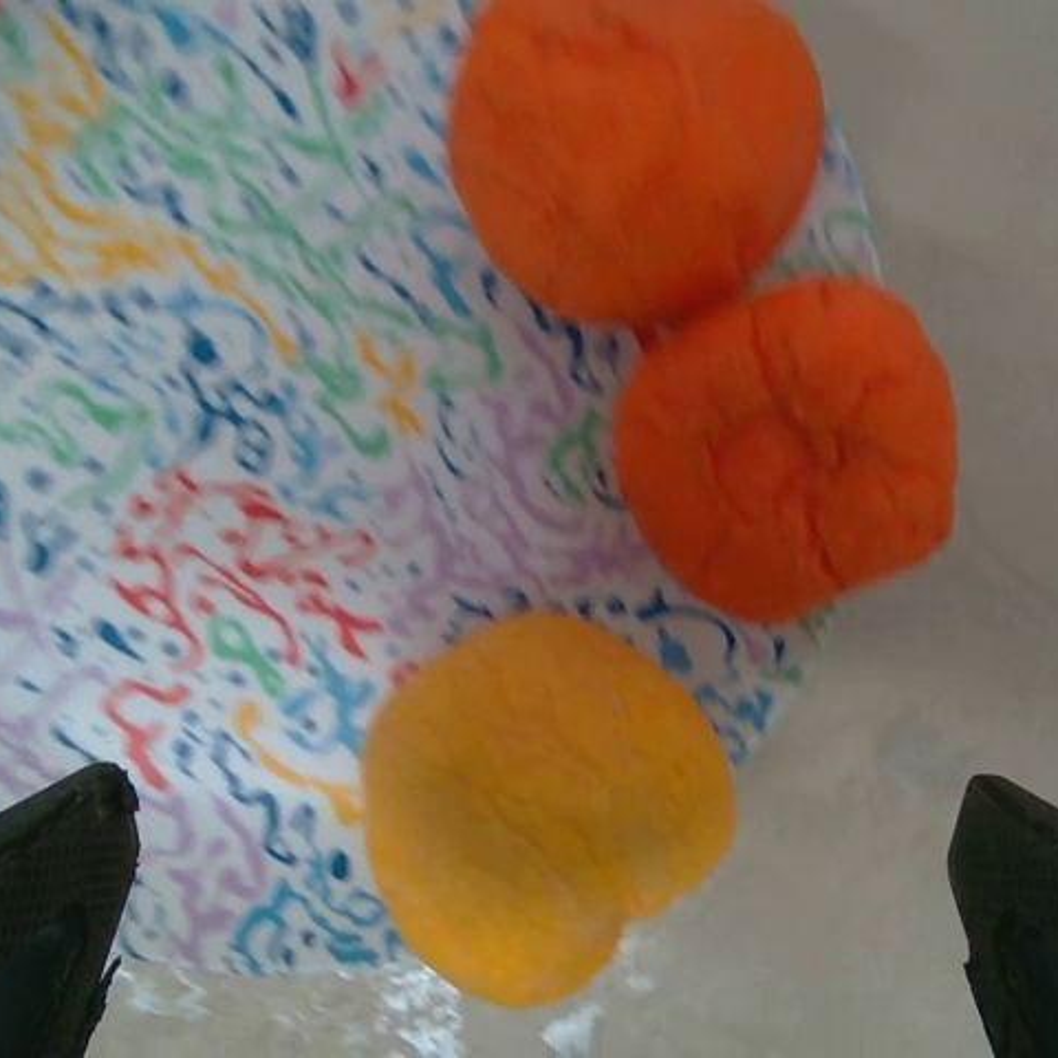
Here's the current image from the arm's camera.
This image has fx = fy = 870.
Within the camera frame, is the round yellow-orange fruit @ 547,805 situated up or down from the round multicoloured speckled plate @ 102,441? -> down
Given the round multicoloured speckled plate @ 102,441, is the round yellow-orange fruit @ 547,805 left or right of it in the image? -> right
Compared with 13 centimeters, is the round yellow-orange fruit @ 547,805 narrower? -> Yes
